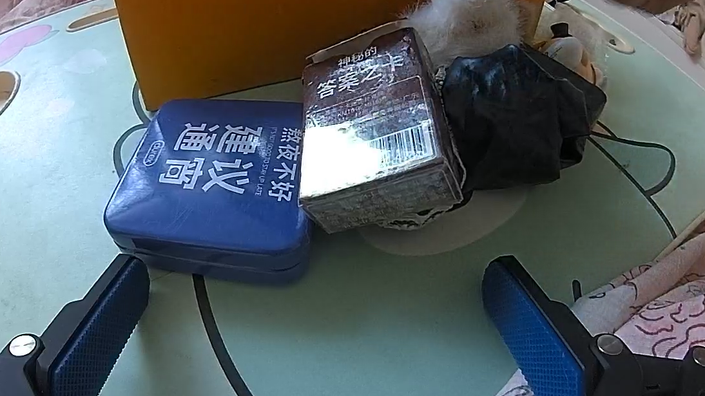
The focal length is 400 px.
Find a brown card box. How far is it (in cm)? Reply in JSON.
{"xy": [378, 155], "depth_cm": 10.2}
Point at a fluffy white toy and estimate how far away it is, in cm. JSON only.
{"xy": [468, 22], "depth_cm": 13.7}
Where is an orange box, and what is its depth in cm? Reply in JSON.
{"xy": [213, 24], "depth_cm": 15.9}
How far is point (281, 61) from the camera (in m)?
0.184
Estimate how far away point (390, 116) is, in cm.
10.9
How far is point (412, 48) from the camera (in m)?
0.125
